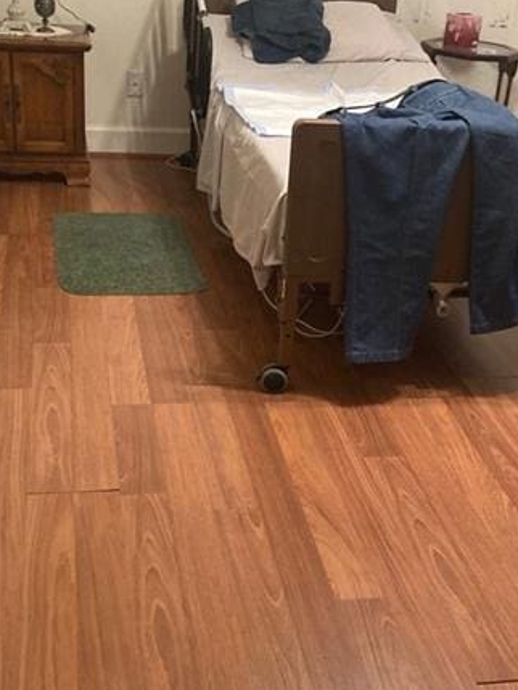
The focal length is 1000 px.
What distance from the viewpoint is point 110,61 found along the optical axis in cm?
439

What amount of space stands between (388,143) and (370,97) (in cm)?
114

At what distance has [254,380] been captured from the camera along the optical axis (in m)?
2.78

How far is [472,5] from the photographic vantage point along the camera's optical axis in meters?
4.60

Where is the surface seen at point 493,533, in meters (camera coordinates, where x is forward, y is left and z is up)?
(2.22, -0.53, -0.42)

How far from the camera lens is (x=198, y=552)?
6.79 feet

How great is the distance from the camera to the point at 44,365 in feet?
9.00

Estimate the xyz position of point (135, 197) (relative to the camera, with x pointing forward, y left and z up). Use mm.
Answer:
(4051, 492, 591)

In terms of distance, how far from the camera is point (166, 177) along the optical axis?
4307 mm

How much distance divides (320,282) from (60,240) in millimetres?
1320

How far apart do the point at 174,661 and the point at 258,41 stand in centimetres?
269

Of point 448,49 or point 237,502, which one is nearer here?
point 237,502

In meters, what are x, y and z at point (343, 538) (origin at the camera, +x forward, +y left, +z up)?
(2.16, -0.18, -0.42)

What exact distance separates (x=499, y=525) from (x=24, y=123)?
2.61 m

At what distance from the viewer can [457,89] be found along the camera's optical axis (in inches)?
113

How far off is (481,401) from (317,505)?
75 cm

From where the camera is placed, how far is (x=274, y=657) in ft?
5.94

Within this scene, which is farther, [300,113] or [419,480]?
[300,113]

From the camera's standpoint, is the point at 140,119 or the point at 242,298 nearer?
the point at 242,298

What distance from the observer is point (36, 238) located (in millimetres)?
3586

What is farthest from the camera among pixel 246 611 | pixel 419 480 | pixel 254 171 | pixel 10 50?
pixel 10 50

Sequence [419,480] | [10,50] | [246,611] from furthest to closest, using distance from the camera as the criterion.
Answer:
[10,50] > [419,480] > [246,611]

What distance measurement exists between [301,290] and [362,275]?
1.22 feet
